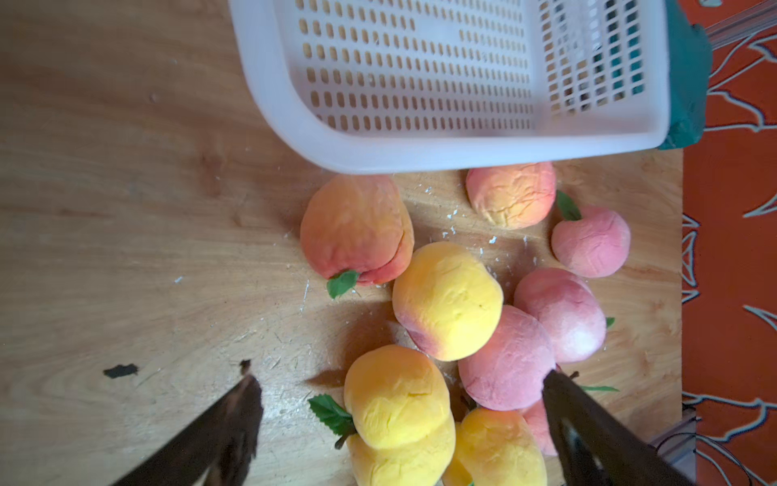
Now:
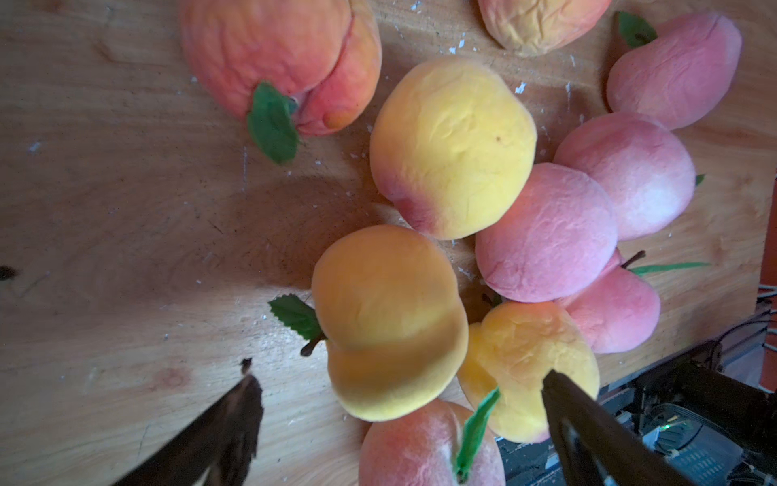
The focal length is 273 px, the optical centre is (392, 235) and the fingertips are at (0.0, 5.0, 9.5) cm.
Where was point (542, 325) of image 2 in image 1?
[506, 430]
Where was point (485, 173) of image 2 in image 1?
[471, 326]
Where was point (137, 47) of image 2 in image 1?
[256, 217]
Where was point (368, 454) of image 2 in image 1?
out of view
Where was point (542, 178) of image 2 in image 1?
[506, 320]
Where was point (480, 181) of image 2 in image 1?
[469, 331]
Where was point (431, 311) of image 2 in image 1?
[433, 419]
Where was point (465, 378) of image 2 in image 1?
[448, 472]
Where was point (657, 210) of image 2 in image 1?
[582, 346]
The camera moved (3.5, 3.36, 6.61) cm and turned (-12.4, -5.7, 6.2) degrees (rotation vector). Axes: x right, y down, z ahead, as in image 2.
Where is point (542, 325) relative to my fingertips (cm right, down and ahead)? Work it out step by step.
Same point in image 1: (506, 430)
Lens distortion: small, but non-square pixels can throw off triangulation
Estimated depth ≈ 15.2 cm
Right of the camera ≈ 8.4 cm
Down from the camera ≈ 4.7 cm
From the fingertips = (right, down, depth) - fingertips = (8.4, 4.7, 15.2) - (0.0, 5.0, 9.5) = (8.4, -0.3, 5.7) cm
Would the fingertips close on that exact spot? no
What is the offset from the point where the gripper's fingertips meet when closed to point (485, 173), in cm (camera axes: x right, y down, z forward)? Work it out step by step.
Same point in image 1: (471, 326)
Lens distortion: small, but non-square pixels can throw off triangulation
Estimated depth ≈ 11.2 cm
Right of the camera = (x - centre x) · depth / focal length = (485 - 392) · 11.2 / 273 = 3.8 cm
Down from the camera = (y - centre y) · depth / focal length = (173 - 235) · 11.2 / 273 = -2.5 cm
From the fingertips = (right, down, depth) - fingertips = (3.8, -2.5, 11.2) - (0.0, 5.0, 9.5) = (3.8, -7.5, 1.7) cm
Would the fingertips close on that exact spot? no
